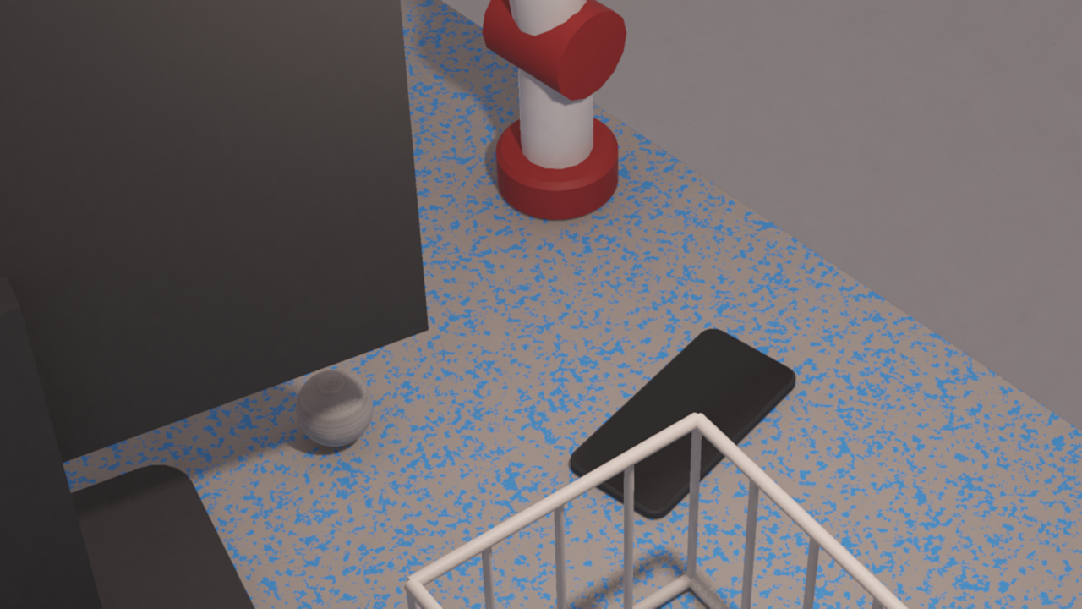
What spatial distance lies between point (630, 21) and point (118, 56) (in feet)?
6.131

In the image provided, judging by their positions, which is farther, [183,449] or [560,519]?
[183,449]

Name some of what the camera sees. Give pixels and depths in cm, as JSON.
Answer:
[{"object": "ball", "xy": [334, 408], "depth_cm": 134.9}]

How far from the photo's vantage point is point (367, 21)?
1097mm

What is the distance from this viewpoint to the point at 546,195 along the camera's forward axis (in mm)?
1505

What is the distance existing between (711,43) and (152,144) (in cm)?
181.1

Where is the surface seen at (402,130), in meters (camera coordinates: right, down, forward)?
(-0.073, -0.092, 1.156)

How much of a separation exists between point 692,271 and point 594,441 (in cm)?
17.3

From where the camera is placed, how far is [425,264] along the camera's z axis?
4.911 feet

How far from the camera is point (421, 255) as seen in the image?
4.014 ft

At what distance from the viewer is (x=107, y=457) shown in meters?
1.381

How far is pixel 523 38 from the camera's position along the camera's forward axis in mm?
1433

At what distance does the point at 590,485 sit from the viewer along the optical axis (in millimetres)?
1162

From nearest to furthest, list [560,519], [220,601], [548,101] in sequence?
[560,519], [220,601], [548,101]

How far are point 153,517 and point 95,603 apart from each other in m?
0.096

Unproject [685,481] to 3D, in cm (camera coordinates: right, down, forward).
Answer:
(8.8, 10.9, 134.4)

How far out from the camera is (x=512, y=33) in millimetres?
1439

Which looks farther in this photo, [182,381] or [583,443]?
[583,443]
